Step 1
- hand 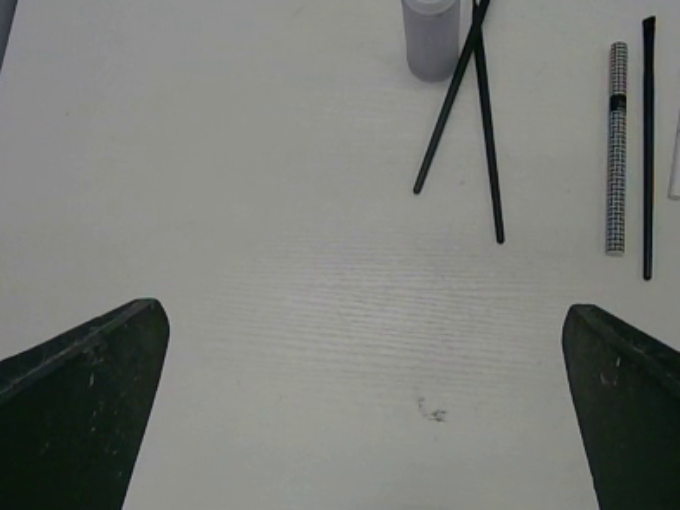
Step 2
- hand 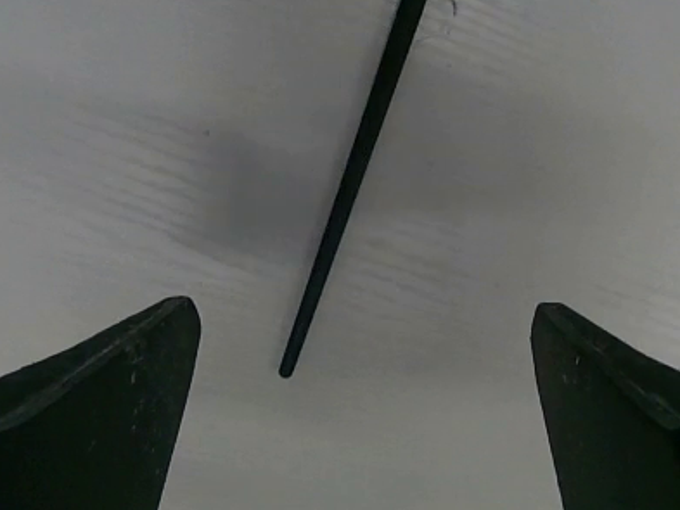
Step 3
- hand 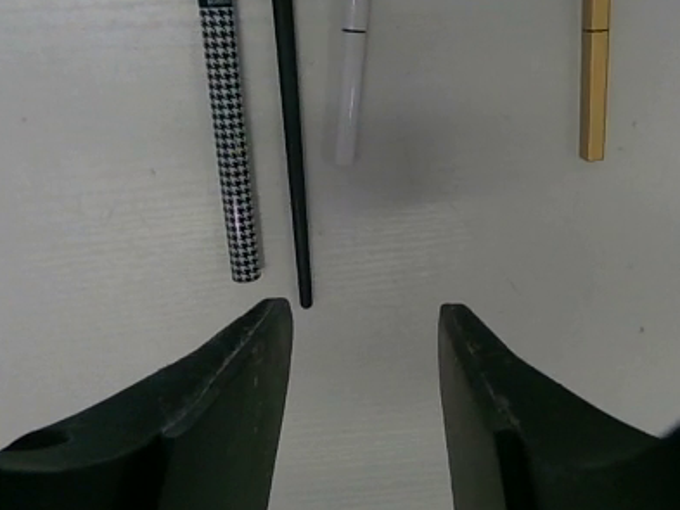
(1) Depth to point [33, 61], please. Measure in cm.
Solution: 20
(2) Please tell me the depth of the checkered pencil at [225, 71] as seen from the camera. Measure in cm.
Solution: 19
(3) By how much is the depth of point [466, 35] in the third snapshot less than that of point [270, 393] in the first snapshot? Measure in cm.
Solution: 17
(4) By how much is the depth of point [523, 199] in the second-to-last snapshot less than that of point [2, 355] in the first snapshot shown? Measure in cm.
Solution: 20
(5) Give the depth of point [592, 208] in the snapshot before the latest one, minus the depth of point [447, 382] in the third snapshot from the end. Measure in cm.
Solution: -16
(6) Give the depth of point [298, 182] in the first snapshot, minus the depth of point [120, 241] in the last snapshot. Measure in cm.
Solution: 18
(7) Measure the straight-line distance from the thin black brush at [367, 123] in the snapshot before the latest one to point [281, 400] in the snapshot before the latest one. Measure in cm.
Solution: 9
